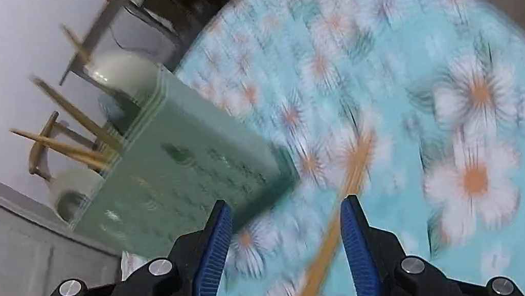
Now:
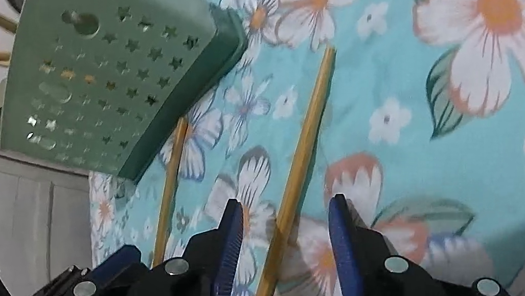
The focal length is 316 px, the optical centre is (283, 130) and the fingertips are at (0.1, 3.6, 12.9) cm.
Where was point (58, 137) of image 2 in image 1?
[132, 233]
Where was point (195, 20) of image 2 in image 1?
[264, 162]
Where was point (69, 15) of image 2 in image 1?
[169, 147]
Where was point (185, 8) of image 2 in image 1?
[257, 153]
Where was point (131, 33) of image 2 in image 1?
[216, 167]
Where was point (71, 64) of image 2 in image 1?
[162, 182]
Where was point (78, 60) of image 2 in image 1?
[167, 180]
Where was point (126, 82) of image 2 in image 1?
[202, 200]
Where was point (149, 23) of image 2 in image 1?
[230, 162]
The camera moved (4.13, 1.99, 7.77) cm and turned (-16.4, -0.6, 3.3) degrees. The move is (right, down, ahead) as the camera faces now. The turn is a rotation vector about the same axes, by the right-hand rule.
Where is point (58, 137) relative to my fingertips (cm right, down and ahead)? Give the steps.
Same point in image 1: (132, 233)
Lens distortion: too large to triangulate
Depth ≈ 20.4 cm
Right of the camera ≈ -17.9 cm
Down from the camera ≈ 0.5 cm
Offset = (right, down, depth) − fingertips = (-17.9, 0.5, 20.4) − (0.1, 3.6, 12.9) = (-18.0, -3.1, 7.5) cm
Between the fingers? no
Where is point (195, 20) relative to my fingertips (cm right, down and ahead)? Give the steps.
Same point in image 1: (264, 162)
Lens distortion: too large to triangulate
Depth ≈ 18.0 cm
Right of the camera ≈ -5.4 cm
Down from the camera ≈ -6.7 cm
Offset = (right, down, depth) − fingertips = (-5.4, -6.7, 18.0) − (0.1, 3.6, 12.9) = (-5.5, -10.3, 5.1) cm
Between the fingers? no
